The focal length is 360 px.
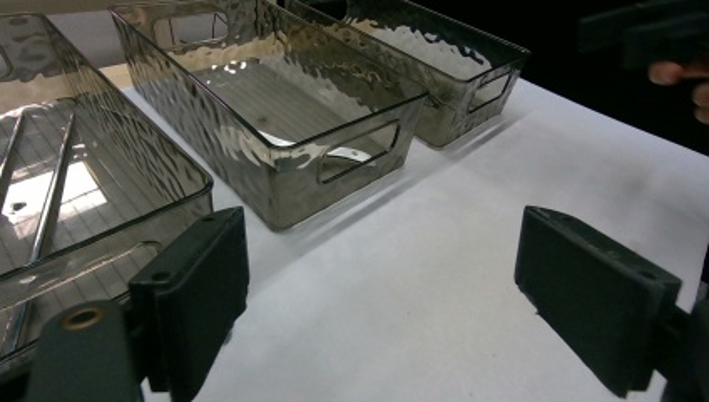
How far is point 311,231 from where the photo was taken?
26.7 cm

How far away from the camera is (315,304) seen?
225 mm

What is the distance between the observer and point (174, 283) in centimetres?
6.3

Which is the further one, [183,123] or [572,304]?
[183,123]

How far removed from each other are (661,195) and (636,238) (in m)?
0.104

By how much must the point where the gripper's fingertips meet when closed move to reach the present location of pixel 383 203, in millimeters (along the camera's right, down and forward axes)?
(15, -4, 188)

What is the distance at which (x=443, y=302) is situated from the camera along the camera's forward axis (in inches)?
9.47

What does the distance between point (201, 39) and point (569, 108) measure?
0.488 m

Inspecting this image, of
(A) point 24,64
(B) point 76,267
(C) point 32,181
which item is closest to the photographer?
(B) point 76,267

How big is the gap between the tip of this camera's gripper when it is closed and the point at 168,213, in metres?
0.110

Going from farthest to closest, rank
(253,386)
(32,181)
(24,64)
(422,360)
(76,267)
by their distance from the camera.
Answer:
(24,64) > (32,181) > (422,360) > (253,386) > (76,267)

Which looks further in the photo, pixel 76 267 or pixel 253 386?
pixel 253 386

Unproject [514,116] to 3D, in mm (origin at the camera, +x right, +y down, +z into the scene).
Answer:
(206, -107, 461)

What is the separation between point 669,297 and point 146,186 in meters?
0.296

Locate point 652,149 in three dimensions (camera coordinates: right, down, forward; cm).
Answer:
(38.0, -6.4, 45.4)

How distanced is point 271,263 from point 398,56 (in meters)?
0.233

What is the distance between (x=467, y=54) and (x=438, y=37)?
0.047 metres

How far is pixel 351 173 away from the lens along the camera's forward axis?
28.0 centimetres

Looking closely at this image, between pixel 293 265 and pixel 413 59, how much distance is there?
223 mm

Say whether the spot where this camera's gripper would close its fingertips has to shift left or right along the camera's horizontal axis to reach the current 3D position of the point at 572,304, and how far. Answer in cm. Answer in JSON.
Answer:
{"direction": "right", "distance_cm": 3.7}

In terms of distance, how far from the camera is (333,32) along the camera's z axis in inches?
15.54

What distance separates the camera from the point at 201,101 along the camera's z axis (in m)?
0.258

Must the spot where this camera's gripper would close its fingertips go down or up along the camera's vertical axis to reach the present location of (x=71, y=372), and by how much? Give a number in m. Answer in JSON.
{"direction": "down", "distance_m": 0.017}

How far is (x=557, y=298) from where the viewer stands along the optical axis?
0.270ft

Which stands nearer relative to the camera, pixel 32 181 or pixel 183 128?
pixel 32 181

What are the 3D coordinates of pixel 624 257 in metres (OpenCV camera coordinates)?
(0.053, 0.011, 0.070)

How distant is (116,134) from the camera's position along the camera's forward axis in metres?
0.279
